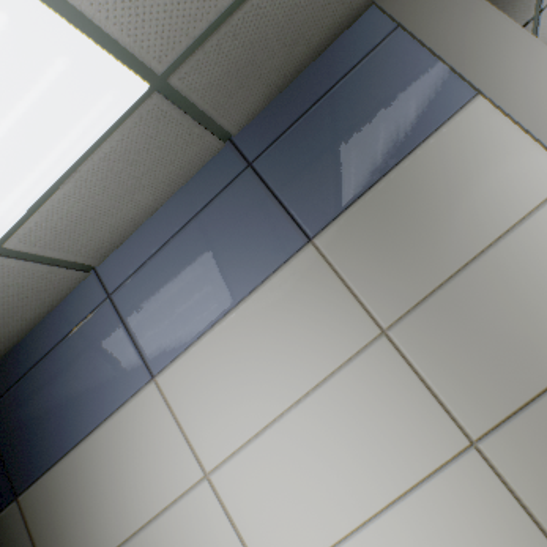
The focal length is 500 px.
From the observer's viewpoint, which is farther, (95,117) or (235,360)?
(235,360)

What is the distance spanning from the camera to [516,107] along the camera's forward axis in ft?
6.36

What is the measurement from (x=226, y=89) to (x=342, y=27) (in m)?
0.64

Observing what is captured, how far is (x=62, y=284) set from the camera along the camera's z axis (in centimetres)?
262

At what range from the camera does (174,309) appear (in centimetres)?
246

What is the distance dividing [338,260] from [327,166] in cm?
44

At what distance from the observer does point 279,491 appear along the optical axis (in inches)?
84.6

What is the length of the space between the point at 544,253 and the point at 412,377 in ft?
2.23

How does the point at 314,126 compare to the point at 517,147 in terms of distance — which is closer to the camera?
the point at 517,147

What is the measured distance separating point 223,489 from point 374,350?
2.91ft

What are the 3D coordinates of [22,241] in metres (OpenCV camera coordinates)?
(-1.10, -0.15, 2.19)

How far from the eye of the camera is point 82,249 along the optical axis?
2.48m

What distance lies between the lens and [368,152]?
2.18 metres

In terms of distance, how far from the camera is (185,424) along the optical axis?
7.73 ft

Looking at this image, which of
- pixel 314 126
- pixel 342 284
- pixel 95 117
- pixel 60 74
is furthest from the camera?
pixel 314 126

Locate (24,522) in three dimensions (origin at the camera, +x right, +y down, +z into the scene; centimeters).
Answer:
(-124, 122, 264)

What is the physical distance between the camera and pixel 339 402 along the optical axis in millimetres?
2098

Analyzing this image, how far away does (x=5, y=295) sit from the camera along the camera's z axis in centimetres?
242

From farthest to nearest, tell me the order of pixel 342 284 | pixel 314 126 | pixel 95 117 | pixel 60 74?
pixel 314 126 > pixel 342 284 > pixel 95 117 > pixel 60 74

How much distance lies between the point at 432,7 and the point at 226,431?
2067 mm

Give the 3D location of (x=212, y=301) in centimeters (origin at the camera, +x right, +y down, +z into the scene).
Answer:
(-29, 12, 238)

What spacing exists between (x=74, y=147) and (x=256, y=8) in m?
0.89

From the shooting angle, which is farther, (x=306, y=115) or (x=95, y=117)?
(x=306, y=115)
